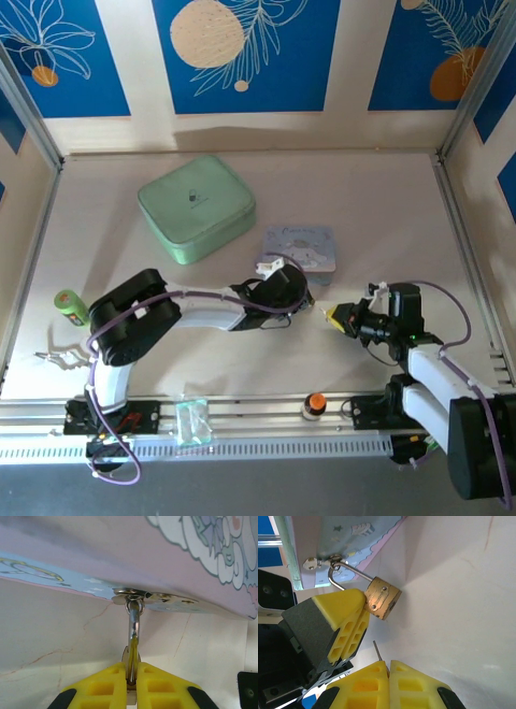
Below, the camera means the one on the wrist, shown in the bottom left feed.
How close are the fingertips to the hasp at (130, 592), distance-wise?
About 0.05 metres.
